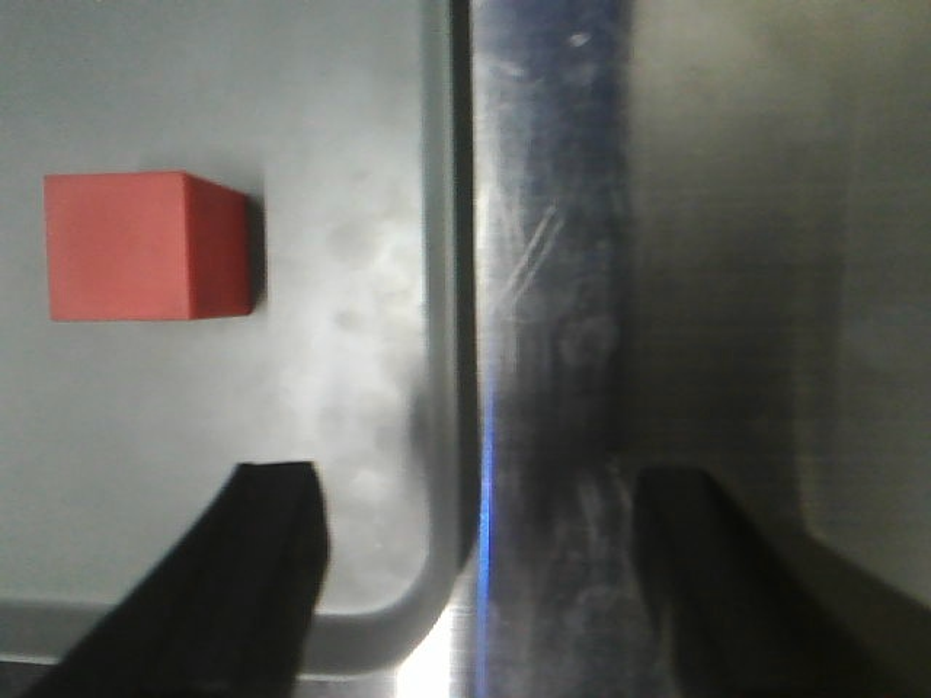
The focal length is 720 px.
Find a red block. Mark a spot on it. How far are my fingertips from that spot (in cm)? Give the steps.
Where the fingertips would meet: pixel (466, 502), depth ≈ 12.0 cm
Red block: pixel (147, 246), depth ≈ 17.0 cm
Forward = object depth − fingertip depth = 17.0 − 12.0 = 5.0 cm
Right of the fingertips ≈ -7.5 cm
Down from the fingertips ≈ -4.8 cm
Distance = √(forward² + right² + down²) = √(5.0² + (-7.5)² + (-4.8)²) = 10.2 cm
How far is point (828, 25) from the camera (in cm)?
18.8
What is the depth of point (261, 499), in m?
0.103
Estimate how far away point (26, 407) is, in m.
0.220
